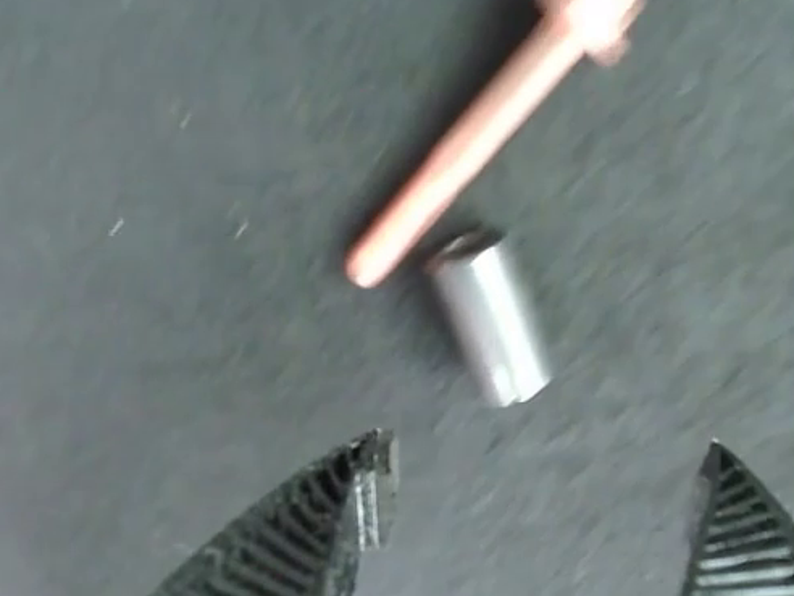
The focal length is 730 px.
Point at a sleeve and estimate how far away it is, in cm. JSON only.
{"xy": [488, 317], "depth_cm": 16.9}
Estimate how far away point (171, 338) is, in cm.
18.0
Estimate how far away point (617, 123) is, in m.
0.163
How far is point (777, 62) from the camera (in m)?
0.159
